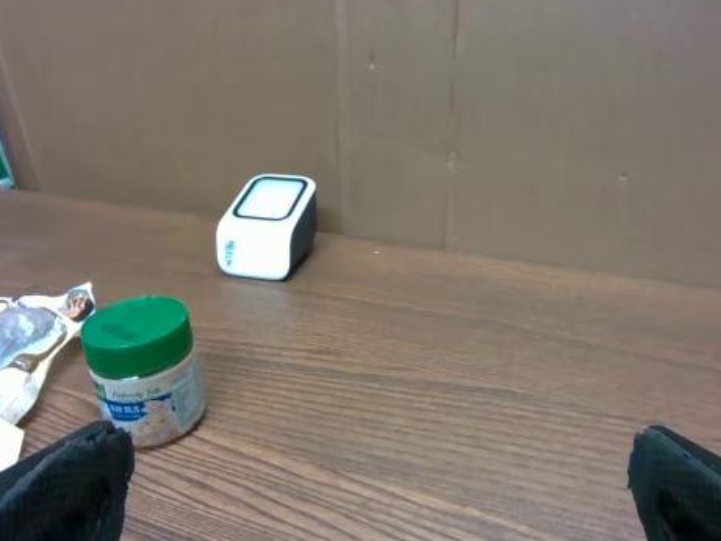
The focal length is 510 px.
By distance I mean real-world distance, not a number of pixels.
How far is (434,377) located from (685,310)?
0.949ft

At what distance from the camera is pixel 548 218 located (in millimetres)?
584

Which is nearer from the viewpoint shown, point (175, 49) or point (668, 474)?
point (668, 474)

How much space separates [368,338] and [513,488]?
0.19 metres

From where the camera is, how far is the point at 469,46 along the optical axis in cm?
54.4

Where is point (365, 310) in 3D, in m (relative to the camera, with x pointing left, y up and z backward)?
(-0.006, -0.040, -0.515)

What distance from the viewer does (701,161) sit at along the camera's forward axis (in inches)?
19.54

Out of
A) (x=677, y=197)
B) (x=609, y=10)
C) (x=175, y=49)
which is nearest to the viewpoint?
(x=609, y=10)

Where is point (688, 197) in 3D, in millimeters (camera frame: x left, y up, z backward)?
(-349, 77, -514)

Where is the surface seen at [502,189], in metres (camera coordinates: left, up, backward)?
(-0.170, 0.096, -0.593)

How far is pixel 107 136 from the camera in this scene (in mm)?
848

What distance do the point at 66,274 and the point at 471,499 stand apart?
1.731 feet

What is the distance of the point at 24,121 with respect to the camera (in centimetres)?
93.1

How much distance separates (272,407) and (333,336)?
0.339 feet

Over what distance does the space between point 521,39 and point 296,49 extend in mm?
274

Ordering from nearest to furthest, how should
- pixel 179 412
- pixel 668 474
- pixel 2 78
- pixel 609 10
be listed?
pixel 668 474
pixel 179 412
pixel 609 10
pixel 2 78

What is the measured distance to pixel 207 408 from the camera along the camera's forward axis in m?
0.39

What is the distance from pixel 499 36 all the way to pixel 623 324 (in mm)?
324

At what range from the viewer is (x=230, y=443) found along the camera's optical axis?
354mm

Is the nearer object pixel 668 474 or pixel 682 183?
pixel 668 474

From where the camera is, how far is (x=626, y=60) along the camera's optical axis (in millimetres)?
489

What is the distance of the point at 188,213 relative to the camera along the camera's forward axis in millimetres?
801

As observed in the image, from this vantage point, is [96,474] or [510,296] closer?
[96,474]
